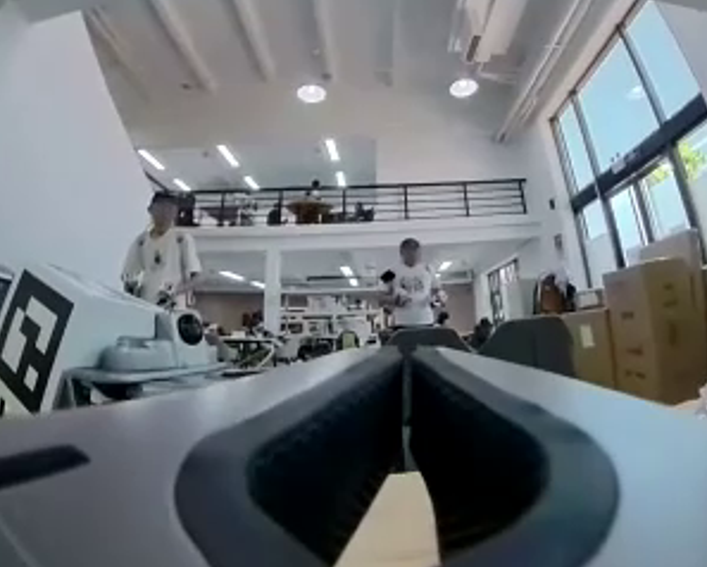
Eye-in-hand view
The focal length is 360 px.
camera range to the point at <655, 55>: 285 cm
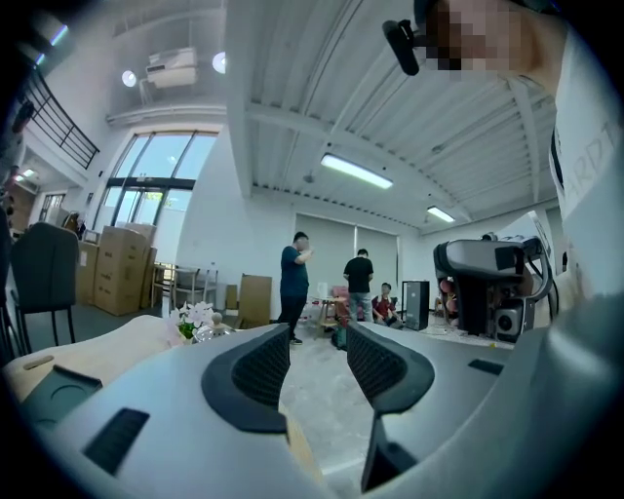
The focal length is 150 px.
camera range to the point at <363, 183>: 276 cm
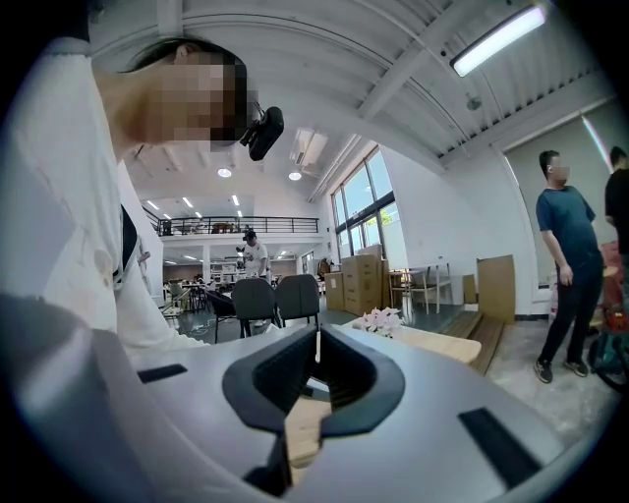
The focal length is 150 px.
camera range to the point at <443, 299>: 213 cm
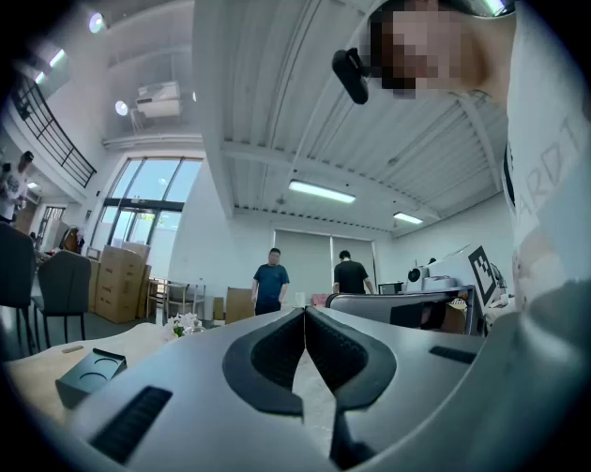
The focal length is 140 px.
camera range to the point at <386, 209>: 330 cm
